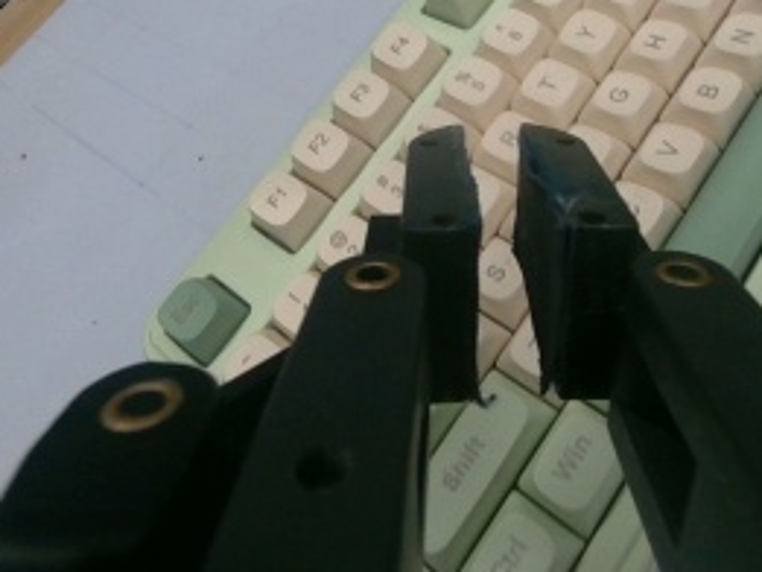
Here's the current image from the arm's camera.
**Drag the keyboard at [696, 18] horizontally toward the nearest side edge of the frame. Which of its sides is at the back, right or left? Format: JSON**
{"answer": "left"}

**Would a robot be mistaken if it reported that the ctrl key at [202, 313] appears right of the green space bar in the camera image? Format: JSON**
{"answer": "yes"}

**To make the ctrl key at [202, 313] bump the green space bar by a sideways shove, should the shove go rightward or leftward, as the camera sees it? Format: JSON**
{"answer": "rightward"}

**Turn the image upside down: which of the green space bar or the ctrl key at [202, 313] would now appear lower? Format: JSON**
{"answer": "the green space bar"}

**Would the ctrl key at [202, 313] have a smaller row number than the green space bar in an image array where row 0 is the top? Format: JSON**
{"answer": "no"}

